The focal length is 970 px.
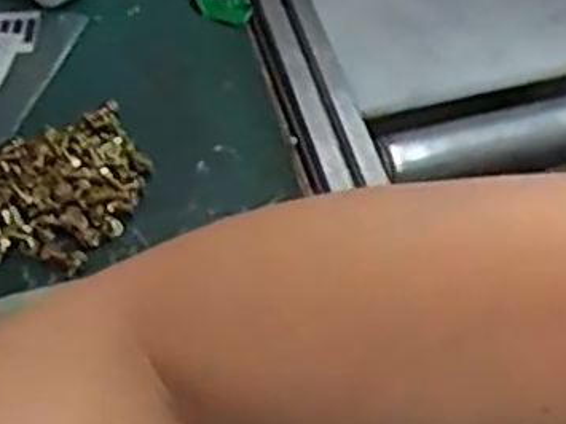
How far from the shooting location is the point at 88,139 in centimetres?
65.1

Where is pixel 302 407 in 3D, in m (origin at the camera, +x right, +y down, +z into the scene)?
(0.005, 0.048, 0.241)

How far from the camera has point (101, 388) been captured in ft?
0.821

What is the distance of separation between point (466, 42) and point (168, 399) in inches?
21.56

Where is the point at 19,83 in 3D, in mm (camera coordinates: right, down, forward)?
(-193, -94, 705)

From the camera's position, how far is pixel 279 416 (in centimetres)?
24.3

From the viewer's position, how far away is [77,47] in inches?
28.70

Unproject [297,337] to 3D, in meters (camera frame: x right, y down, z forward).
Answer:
(0.003, 0.031, 0.238)

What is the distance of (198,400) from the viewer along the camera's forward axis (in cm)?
24.4

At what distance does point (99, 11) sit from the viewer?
757mm

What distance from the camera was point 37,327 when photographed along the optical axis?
0.897 ft

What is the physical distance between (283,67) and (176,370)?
50.1 cm

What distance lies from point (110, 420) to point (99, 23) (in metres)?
0.550

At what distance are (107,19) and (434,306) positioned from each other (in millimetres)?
579

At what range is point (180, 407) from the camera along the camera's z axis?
0.246 metres

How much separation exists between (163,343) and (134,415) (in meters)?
0.019

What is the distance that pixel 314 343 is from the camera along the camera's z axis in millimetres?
237

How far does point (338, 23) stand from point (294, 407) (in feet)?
1.869
